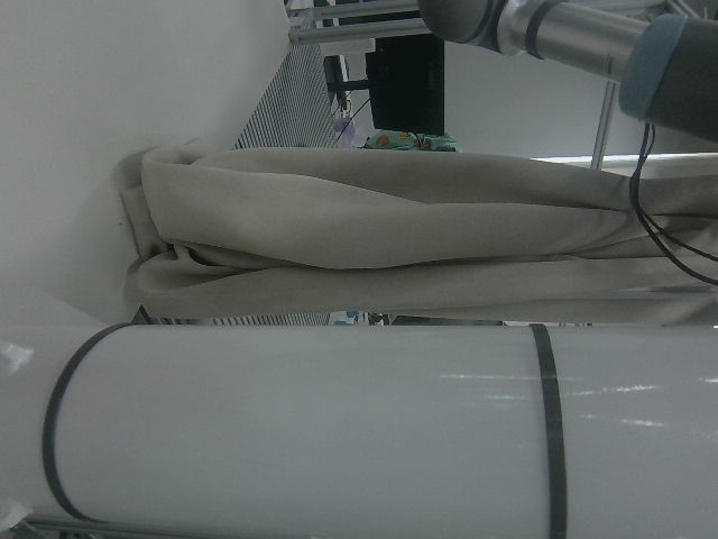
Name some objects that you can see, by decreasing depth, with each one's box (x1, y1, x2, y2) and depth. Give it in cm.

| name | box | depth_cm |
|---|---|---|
| beige fabric | [125, 147, 718, 323] | 62.1 |
| white glossy cylinder | [56, 327, 718, 539] | 26.6 |

